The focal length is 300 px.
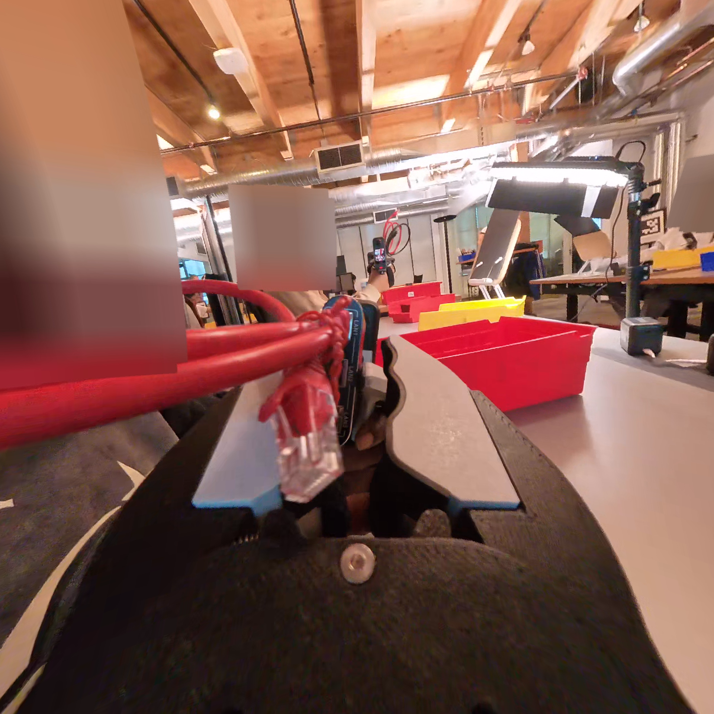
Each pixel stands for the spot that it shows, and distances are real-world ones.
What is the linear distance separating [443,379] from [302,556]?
0.220 feet

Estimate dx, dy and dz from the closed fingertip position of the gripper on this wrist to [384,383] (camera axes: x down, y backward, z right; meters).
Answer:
(0.022, -0.014, 0.015)

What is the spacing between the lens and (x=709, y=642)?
159 millimetres

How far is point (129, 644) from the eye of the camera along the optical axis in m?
0.041

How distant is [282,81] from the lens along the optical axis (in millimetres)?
3602

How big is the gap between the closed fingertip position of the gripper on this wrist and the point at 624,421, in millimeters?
407

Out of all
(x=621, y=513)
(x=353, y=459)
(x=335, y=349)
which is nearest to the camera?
(x=335, y=349)

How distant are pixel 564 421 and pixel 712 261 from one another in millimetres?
2176

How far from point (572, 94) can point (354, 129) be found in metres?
3.164

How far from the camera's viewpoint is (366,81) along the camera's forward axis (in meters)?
3.250

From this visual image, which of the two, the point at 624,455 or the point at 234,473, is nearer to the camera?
the point at 234,473

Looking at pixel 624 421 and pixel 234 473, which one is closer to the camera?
pixel 234 473

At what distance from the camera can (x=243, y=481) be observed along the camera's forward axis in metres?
0.067

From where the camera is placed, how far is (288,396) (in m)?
0.073

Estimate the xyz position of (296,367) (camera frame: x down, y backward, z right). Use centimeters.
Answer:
(0.3, -7.7, -1.6)

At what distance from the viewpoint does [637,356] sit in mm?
569

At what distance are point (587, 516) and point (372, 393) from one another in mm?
104

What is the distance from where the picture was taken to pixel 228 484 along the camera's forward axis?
66mm

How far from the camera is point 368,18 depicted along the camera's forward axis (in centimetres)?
251.1

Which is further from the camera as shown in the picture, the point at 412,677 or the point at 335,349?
the point at 335,349

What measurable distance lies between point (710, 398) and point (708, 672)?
38.6 cm

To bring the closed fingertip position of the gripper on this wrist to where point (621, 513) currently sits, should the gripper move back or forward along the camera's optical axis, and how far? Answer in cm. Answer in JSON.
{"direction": "forward", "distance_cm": 9.9}

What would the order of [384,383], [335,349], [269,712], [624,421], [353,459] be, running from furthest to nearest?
[624,421] → [353,459] → [384,383] → [335,349] → [269,712]

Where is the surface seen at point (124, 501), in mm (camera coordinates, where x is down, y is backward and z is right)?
(109, -225, -175)

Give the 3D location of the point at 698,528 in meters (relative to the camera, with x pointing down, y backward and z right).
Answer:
(0.126, -0.221, 0.251)

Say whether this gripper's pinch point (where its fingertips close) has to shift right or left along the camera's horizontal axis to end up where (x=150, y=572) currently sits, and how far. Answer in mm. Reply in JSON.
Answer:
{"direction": "left", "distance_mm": 35}

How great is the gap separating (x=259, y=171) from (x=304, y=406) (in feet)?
17.257
